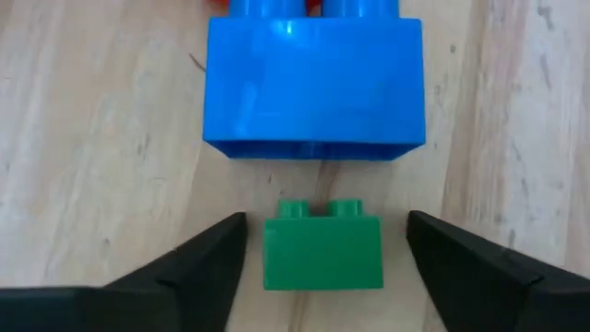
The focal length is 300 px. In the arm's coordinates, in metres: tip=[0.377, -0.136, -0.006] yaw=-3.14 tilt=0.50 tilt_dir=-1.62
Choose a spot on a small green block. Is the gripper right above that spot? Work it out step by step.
Small green block: pixel (323, 243)
Going straight down, the gripper lands at: (325, 221)
Offset right in the picture ~ -0.003 m
Offset up in the picture ~ -0.005 m
Picture right, in the arm's axes = (cos(yaw), sin(yaw)) = (cos(-3.14), sin(-3.14)) = (-1.000, -0.002)
Picture up, in the arm's axes = (-sin(yaw), cos(yaw)) = (0.002, -1.000)
Move = offset right * picture right + offset up * picture up = -0.003 * (-1.000, -0.002) + (-0.005) * (0.002, -1.000) = (0.003, 0.005) m
New position = tip + move = (0.377, -0.136) + (0.003, 0.005) = (0.380, -0.131) m
Length of the move = sqrt(0.003**2 + 0.005**2) = 0.006 m
Lined up (within 0.02 m)? 0.006 < 0.02, so yes
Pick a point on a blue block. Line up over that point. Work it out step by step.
Blue block: pixel (313, 84)
Going straight down, the gripper lands at: (325, 221)
Offset right in the picture ~ -0.005 m
Offset up in the picture ~ 0.041 m
Picture right, in the arm's axes = (cos(yaw), sin(yaw)) = (cos(-3.14), sin(-3.14)) = (-1.000, -0.002)
Picture up, in the arm's axes = (-sin(yaw), cos(yaw)) = (0.002, -1.000)
Move = offset right * picture right + offset up * picture up = -0.005 * (-1.000, -0.002) + 0.041 * (0.002, -1.000) = (0.005, -0.041) m
New position = tip + move = (0.377, -0.136) + (0.005, -0.041) = (0.382, -0.177) m
Length of the move = sqrt(0.005**2 + (-0.041)**2) = 0.041 m
Lined up before the move (within 0.02 m)? 0.041 >= 0.02, so no
